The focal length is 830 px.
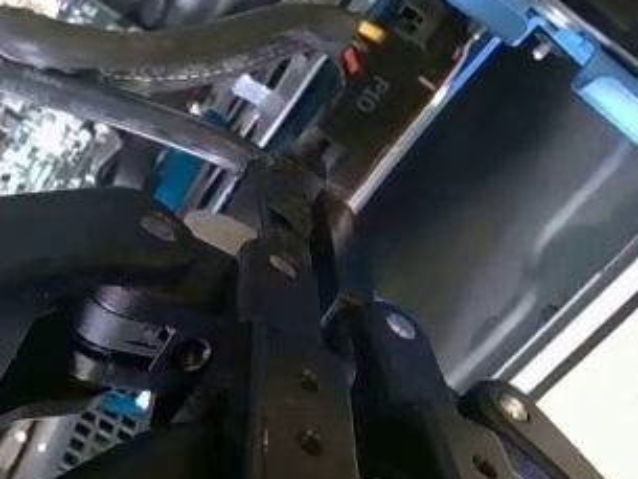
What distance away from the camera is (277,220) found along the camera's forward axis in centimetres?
13.0

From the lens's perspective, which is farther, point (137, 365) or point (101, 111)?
point (101, 111)

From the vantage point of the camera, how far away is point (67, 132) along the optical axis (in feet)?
0.987

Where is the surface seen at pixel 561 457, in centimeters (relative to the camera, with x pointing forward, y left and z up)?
(10.9, -3.1, -2.8)

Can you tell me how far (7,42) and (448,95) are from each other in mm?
85

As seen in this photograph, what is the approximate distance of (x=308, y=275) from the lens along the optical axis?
118 millimetres

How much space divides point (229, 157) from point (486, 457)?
0.269 ft

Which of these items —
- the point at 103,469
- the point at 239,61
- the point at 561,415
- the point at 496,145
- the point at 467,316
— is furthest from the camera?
the point at 561,415

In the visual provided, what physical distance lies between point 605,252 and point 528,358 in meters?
0.027

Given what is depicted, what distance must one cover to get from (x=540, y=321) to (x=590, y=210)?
0.030 meters

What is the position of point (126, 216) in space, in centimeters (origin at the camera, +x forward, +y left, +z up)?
(10.6, 2.5, 0.3)

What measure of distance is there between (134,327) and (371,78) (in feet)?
0.230

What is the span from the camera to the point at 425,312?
225mm

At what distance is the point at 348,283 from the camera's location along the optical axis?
0.129 meters

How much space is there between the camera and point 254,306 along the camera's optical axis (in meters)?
0.103

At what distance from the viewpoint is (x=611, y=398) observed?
38.0 centimetres

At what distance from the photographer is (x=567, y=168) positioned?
209 mm

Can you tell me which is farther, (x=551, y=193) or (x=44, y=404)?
(x=551, y=193)

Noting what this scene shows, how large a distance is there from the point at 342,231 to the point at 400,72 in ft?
0.100

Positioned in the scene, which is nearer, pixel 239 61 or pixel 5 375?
pixel 5 375

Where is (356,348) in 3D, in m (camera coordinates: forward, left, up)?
(0.120, -0.005, -0.016)

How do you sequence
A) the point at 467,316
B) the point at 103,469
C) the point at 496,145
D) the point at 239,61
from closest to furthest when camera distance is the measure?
the point at 103,469 → the point at 239,61 → the point at 467,316 → the point at 496,145

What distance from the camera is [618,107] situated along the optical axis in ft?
0.494
